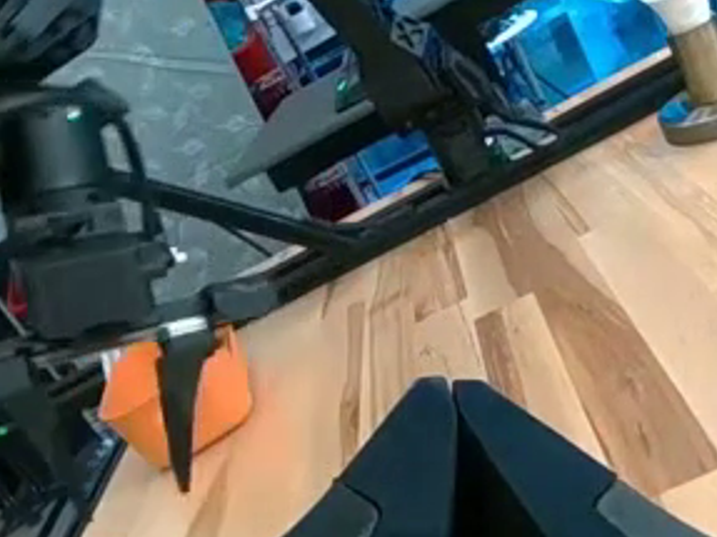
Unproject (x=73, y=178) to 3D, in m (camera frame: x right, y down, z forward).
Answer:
(-0.138, -0.043, 0.396)

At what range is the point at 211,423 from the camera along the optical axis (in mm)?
598

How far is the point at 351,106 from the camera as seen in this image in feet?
4.068

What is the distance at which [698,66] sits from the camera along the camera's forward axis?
24.34 inches

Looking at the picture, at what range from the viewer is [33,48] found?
388 mm

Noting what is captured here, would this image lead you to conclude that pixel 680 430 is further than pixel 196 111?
No

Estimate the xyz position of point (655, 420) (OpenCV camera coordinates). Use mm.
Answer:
(139, 71, 374)

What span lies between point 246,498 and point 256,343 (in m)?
0.251

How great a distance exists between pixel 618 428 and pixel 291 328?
0.404 metres

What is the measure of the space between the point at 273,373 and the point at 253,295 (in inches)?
10.08

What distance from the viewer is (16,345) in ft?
1.278

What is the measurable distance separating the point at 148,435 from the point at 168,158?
189.5 cm

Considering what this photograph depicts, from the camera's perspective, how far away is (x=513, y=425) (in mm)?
88

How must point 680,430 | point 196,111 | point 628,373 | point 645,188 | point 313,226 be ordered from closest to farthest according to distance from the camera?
point 680,430 → point 628,373 → point 645,188 → point 313,226 → point 196,111

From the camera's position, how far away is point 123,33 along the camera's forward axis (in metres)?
2.266

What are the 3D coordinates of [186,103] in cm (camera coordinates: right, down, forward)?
(-49.2, -47.1, 234.2)

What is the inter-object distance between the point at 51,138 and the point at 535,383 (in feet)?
0.932

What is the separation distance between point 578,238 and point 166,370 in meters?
0.322

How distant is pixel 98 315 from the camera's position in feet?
1.256

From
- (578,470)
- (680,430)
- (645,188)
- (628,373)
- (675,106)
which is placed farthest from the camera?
(675,106)

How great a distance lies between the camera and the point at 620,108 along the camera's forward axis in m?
0.742

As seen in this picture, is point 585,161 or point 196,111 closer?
point 585,161

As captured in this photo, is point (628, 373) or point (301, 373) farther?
point (301, 373)
